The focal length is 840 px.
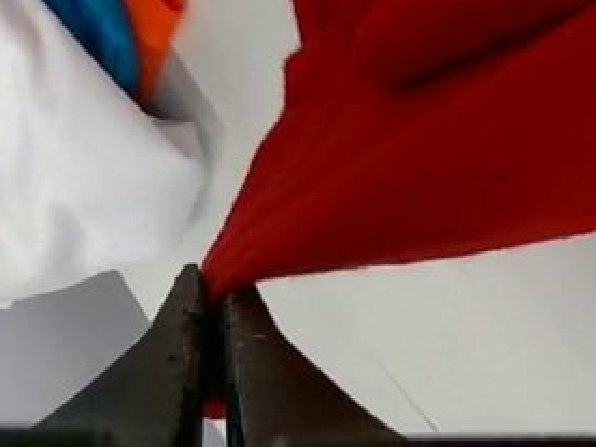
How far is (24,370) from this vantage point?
0.411 meters

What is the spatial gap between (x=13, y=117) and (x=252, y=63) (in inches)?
3.37

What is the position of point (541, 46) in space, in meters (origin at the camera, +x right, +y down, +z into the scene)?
(0.052, -0.038, 0.183)

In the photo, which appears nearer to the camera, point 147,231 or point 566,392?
point 566,392

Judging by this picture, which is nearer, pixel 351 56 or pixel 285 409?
pixel 285 409

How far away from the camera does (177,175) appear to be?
0.982 ft

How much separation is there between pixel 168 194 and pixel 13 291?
0.314 ft

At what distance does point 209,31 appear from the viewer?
293 millimetres

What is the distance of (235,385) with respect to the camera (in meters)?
0.092

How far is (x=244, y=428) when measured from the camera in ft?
0.260

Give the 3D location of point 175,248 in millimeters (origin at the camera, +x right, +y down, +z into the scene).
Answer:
(-49, 9, 330)

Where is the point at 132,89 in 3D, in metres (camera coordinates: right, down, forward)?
(-0.063, -0.051, 0.313)

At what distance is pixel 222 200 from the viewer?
1.080 feet

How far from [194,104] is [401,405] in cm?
13.6

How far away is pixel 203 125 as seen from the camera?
12.50 inches

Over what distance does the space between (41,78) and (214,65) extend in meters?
0.062

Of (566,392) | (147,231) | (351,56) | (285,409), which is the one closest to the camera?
(285,409)

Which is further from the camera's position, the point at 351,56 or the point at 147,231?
the point at 147,231

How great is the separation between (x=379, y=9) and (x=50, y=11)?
125mm

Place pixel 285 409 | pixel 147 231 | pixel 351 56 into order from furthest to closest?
pixel 147 231, pixel 351 56, pixel 285 409

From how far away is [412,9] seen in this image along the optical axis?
0.645ft

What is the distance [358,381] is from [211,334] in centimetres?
22.3

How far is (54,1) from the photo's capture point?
0.955 ft
